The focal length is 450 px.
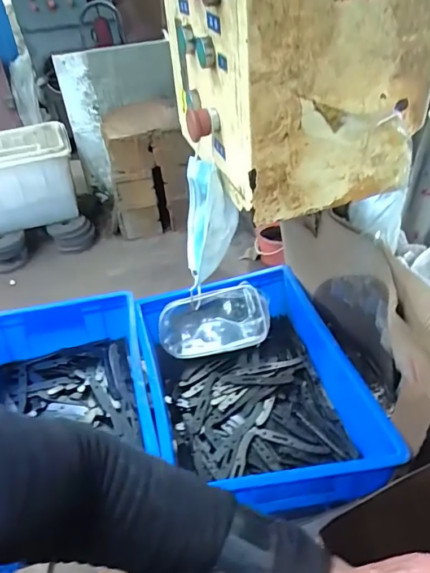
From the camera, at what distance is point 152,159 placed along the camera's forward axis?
2058 millimetres

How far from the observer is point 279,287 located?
86.1 cm

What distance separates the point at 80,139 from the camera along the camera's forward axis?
243.8cm

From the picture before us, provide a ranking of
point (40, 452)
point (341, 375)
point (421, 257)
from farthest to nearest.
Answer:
1. point (341, 375)
2. point (421, 257)
3. point (40, 452)

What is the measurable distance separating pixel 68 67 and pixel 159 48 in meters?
0.529

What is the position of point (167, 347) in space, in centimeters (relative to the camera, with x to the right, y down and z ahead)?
(-8.6, 11.0, 81.3)

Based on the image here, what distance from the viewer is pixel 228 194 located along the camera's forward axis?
54.6cm

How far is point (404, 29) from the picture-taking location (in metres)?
0.409

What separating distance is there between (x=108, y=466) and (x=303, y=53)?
0.370m

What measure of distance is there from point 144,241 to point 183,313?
4.650 feet

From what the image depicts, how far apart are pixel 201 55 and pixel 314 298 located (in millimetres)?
439

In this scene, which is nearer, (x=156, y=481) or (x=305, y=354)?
(x=156, y=481)

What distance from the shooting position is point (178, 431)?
0.704 metres

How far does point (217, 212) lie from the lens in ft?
1.747

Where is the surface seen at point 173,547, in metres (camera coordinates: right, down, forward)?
(-0.028, 0.175, 0.298)

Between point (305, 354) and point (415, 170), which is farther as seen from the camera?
point (305, 354)

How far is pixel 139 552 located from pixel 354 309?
457 millimetres

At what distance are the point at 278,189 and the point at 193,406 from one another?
418 millimetres

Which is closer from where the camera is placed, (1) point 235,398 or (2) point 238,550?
(2) point 238,550

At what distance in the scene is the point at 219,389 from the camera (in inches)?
29.79

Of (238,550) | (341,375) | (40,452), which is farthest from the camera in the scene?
(341,375)

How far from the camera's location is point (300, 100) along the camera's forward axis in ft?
1.363

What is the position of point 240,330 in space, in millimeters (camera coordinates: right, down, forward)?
(46, 78, 801)
